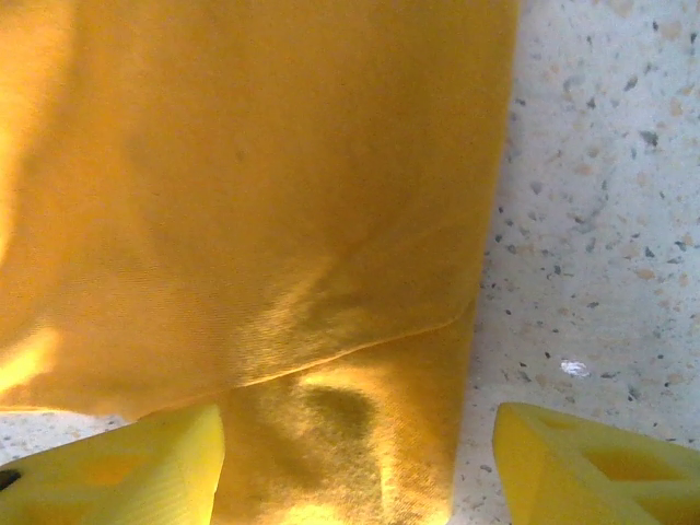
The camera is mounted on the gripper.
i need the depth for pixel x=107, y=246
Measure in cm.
12.9 cm

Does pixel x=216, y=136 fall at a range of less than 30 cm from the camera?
yes

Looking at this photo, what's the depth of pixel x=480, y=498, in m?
0.131 m

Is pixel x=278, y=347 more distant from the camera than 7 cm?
yes

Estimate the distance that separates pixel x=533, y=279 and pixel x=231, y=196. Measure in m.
0.084 m

